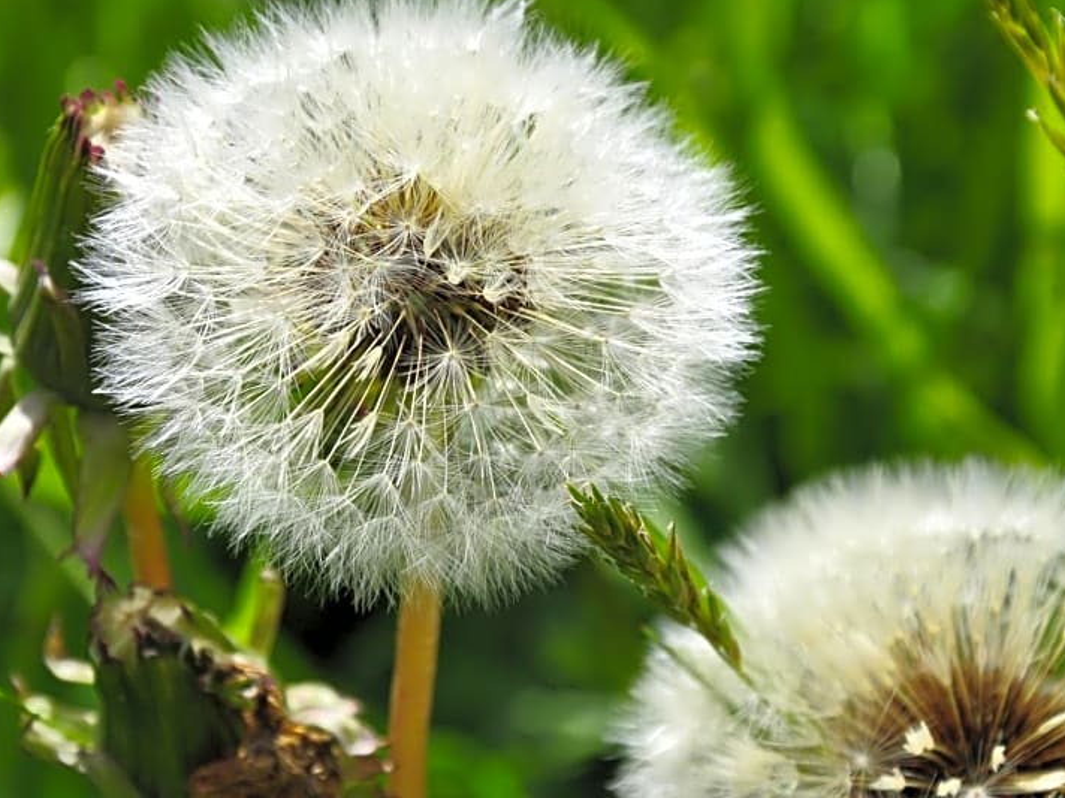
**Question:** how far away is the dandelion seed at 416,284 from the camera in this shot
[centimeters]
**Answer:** Approximately 17.3 cm.

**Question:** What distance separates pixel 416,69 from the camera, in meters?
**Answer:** That's 0.176 m.

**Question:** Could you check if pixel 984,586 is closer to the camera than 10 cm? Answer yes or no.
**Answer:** No

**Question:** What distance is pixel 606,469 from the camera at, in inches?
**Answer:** 6.6 in, roughly.

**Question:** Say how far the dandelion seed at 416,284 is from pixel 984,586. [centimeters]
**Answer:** Approximately 4.4 cm.

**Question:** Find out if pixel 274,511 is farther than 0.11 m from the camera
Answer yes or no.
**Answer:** Yes

